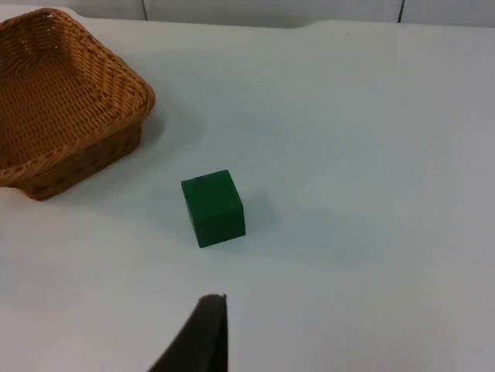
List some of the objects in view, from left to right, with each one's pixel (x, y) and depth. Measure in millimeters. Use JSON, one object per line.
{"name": "brown wicker basket", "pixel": [70, 108], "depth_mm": 596}
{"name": "green cube", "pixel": [215, 206], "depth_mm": 434}

